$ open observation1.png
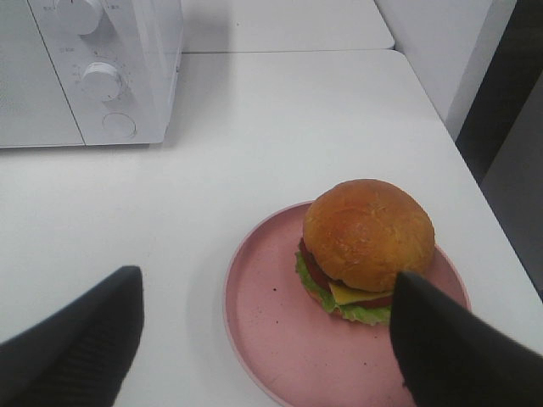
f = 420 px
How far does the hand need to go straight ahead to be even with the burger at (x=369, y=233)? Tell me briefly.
18.1 cm in the pointing direction.

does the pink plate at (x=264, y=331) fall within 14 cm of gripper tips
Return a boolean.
false

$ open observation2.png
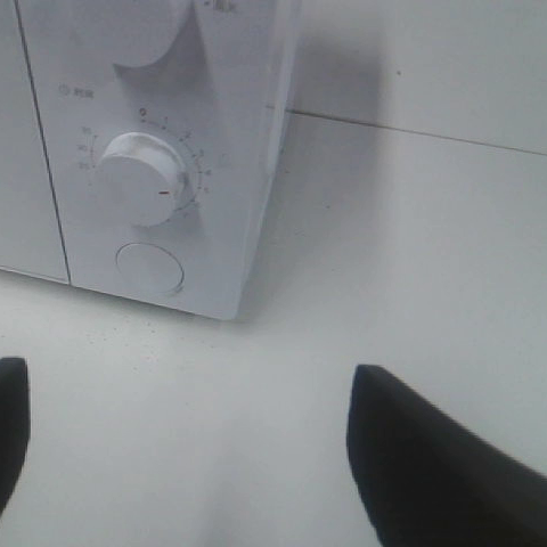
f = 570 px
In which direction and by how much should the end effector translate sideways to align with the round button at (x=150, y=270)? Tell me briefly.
Close to 1.9 cm left.

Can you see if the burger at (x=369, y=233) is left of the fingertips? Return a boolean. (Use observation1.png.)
false

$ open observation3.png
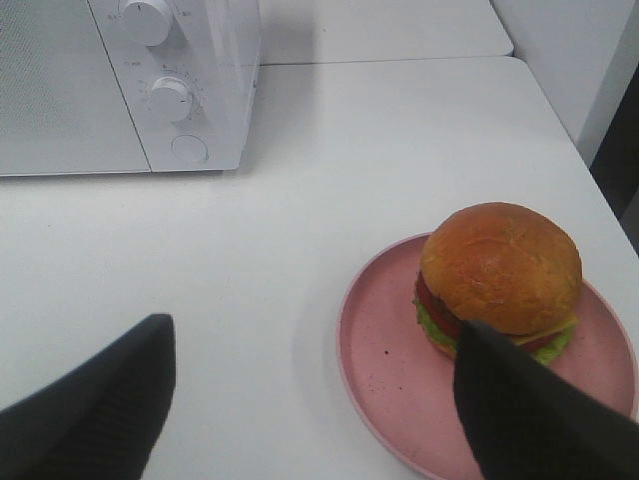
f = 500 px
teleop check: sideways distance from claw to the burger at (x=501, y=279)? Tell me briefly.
Roughly 11.8 cm right for the burger at (x=501, y=279).

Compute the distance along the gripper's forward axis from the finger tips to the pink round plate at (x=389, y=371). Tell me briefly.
Around 20.5 cm forward.

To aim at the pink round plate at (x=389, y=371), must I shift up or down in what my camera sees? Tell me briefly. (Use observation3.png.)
Looks like down.

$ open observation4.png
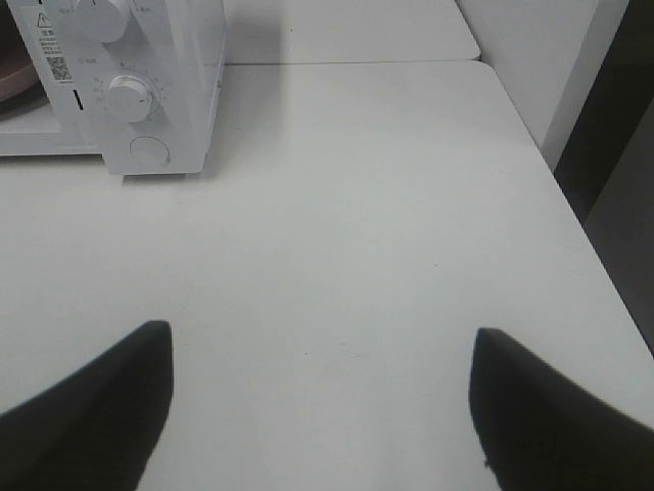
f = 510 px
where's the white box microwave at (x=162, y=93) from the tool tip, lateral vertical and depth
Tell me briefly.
13.3 cm left, 2.1 cm up and 35.4 cm forward, relative to the hand.

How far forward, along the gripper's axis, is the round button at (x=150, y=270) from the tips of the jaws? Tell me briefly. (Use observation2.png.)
The round button at (x=150, y=270) is 16.0 cm ahead.

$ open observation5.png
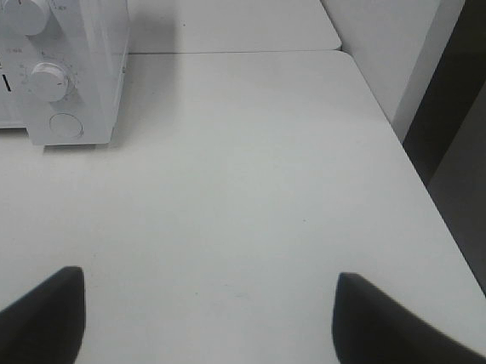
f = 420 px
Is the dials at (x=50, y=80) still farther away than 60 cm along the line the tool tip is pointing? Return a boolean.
false

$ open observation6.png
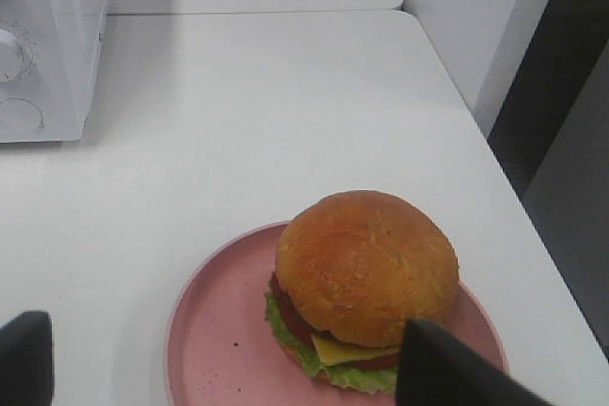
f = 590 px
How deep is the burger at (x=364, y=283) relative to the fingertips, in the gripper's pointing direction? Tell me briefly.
Looks like 17.6 cm.

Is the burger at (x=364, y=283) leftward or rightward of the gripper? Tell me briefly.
Right for the burger at (x=364, y=283).

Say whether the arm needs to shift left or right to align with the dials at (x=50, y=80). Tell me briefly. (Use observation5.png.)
The answer is left.

